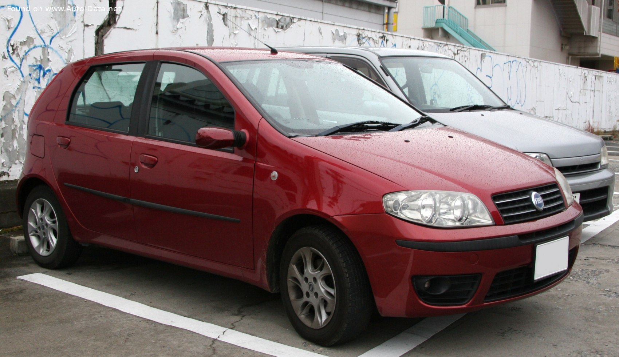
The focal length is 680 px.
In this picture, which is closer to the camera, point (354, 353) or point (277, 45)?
point (354, 353)

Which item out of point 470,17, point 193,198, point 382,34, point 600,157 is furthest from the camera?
point 470,17

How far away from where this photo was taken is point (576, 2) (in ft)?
108

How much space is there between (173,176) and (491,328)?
6.81 ft

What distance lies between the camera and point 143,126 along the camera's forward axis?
14.6 ft

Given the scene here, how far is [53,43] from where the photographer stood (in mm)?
6898

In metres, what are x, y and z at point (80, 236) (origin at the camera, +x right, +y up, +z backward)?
(-1.66, -0.42, -4.93)

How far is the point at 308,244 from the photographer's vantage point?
11.5ft

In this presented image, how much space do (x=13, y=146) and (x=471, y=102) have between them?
4528 mm

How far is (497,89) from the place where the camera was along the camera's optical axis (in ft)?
51.1

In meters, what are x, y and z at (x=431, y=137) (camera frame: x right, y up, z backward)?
(0.73, 0.24, -4.03)

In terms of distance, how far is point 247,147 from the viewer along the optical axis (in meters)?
3.83

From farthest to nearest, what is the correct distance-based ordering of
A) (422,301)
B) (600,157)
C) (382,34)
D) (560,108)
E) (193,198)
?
(560,108) → (382,34) → (600,157) → (193,198) → (422,301)

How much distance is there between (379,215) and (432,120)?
1.55m

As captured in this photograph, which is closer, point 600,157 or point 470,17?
point 600,157

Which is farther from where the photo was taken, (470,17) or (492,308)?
(470,17)

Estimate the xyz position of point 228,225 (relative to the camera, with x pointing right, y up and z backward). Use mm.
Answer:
(-463, -273, -3896)

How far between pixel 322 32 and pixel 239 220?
7021 mm

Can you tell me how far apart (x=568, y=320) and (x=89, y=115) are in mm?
3507

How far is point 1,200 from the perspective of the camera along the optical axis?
6250mm

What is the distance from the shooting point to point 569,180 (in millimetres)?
5625

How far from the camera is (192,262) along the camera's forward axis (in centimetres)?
417

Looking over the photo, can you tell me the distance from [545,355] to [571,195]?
3.49ft
